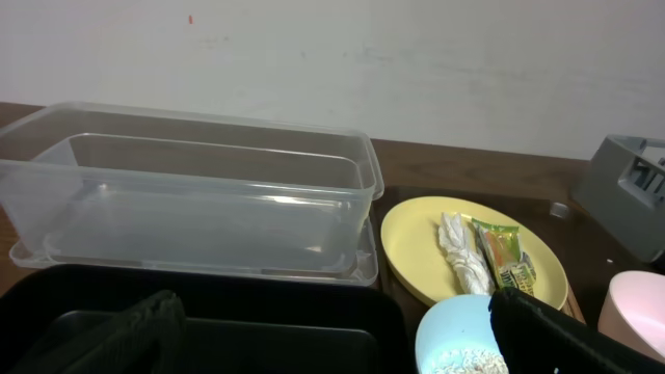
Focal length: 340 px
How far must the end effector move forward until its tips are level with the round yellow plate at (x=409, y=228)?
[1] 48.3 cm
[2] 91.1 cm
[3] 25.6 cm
3

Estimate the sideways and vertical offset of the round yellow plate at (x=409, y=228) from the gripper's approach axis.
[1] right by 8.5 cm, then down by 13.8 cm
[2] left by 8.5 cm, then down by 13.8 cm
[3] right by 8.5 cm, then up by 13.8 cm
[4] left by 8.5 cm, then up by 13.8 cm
1

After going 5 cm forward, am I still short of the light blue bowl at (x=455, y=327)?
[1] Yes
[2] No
1

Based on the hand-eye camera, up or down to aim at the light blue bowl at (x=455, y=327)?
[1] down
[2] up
1

